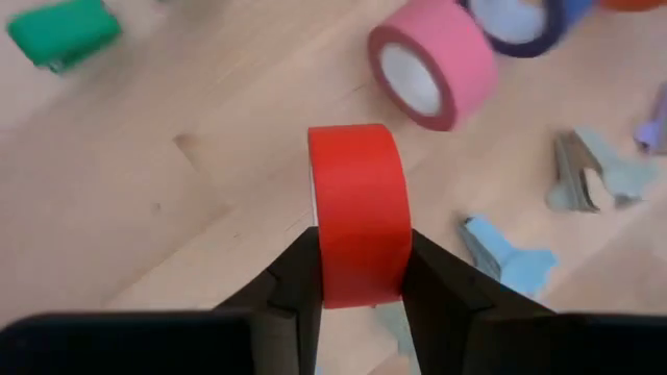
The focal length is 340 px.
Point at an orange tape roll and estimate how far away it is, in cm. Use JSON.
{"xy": [362, 209], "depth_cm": 8.9}
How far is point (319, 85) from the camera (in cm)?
18.6
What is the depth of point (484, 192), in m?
0.218
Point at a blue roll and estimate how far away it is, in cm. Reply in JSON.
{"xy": [524, 27], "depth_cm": 17.0}
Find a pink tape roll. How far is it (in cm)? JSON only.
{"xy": [429, 48], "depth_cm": 13.3}
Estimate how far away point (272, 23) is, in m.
0.176
